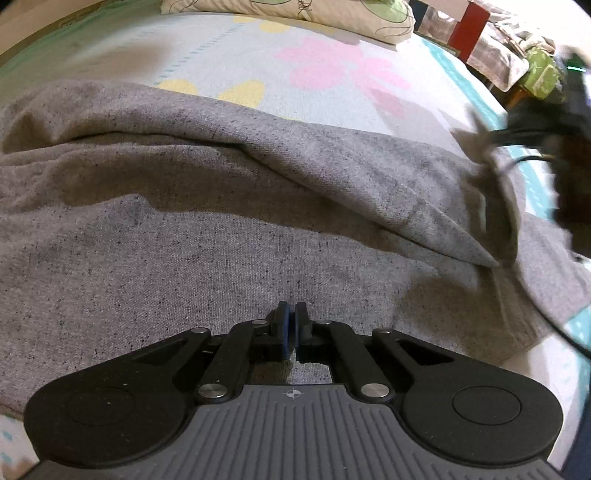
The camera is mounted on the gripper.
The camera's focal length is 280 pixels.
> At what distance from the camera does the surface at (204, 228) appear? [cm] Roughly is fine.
roughly 16 cm
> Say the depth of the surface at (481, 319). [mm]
roughly 167 mm
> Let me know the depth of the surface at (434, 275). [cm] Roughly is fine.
roughly 18 cm
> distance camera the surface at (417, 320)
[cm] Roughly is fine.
roughly 16 cm
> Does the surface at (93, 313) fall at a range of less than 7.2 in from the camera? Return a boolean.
true
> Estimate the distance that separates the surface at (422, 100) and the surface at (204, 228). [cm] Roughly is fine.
roughly 39 cm
